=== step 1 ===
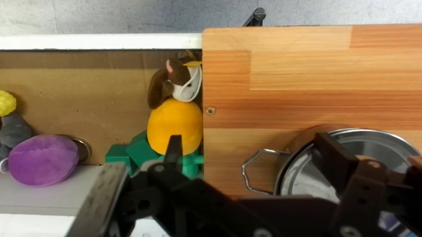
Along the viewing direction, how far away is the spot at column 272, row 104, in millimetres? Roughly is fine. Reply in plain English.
Estimated at 191 millimeters.
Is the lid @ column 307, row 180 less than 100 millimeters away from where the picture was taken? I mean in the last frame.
no
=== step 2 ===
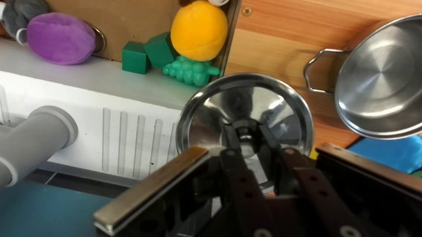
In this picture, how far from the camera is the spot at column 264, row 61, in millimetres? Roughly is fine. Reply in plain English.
Approximately 219 millimeters.
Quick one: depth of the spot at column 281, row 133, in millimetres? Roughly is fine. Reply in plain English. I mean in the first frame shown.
Looks like 197 millimeters.
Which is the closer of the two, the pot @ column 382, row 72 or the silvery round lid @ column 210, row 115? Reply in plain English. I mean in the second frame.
Pretty sure it's the silvery round lid.
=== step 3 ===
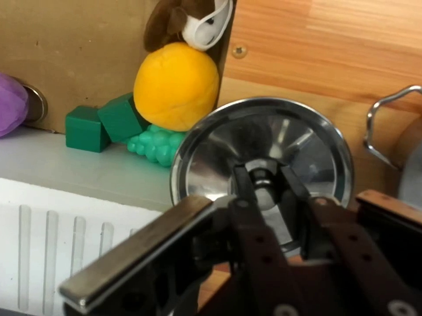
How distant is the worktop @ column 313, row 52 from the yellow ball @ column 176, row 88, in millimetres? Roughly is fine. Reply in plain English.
Somewhere around 90 millimeters.
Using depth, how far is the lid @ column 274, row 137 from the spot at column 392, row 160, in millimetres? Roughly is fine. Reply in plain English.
I'd say 68 millimeters.
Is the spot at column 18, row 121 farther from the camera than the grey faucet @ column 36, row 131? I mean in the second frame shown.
yes
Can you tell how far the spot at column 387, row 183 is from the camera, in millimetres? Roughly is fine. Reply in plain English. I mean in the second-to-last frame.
99 millimeters from the camera.
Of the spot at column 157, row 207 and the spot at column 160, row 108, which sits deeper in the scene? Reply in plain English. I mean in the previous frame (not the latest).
Looks like the spot at column 160, row 108.
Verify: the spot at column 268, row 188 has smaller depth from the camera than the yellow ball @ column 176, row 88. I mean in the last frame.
yes
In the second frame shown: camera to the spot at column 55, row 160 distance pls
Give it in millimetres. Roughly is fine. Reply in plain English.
290 millimeters from the camera.
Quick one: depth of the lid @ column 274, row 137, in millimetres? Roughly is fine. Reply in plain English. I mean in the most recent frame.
The lid @ column 274, row 137 sits about 171 millimeters away.
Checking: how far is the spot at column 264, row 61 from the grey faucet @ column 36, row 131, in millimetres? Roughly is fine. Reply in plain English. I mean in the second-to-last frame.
About 226 millimeters, straight-line.
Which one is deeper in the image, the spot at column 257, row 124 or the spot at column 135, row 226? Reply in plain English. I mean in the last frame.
The spot at column 135, row 226, it's more distant.
